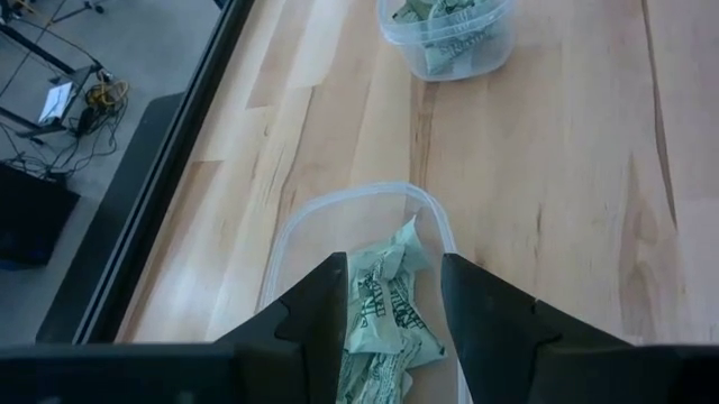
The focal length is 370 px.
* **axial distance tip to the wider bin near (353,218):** 0.125 metres
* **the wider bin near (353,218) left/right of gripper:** left
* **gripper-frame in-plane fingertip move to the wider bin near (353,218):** left 0.017 metres, down 0.034 metres
